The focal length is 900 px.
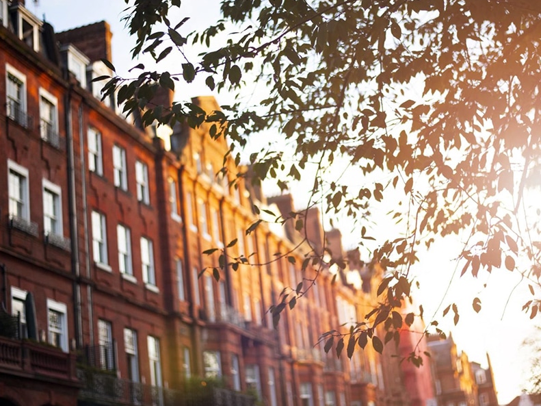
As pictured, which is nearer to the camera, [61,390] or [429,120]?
[429,120]

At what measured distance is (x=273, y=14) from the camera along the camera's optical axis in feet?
34.6

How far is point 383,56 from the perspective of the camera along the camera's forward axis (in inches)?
447

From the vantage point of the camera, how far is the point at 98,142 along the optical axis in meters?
32.3

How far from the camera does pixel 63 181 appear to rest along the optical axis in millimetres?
28819

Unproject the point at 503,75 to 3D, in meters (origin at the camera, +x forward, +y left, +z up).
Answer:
(11.27, -2.93, 1.61)

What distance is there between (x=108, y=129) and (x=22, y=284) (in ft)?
30.6

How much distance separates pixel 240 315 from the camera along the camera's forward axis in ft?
136

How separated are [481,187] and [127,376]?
21483 mm

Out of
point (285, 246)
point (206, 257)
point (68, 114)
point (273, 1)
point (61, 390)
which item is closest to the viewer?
point (273, 1)

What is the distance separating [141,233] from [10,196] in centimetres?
919

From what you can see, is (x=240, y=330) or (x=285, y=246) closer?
(x=240, y=330)

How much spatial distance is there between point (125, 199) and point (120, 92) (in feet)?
77.9

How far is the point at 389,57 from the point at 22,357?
13368mm

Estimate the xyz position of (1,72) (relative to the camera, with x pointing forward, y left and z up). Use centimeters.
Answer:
(2625, 780, 379)

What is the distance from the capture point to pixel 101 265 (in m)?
30.2

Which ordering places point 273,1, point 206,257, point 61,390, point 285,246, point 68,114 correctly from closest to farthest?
point 273,1 → point 61,390 → point 68,114 → point 206,257 → point 285,246

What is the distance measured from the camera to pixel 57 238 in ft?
89.8

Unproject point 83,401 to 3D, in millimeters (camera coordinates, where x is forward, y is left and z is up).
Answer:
(25717, 5328, -5640)

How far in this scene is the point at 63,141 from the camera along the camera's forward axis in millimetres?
29282

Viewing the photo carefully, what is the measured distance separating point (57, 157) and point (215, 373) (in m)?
13.0

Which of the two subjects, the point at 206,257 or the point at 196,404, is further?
the point at 206,257

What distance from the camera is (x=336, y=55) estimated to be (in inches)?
501
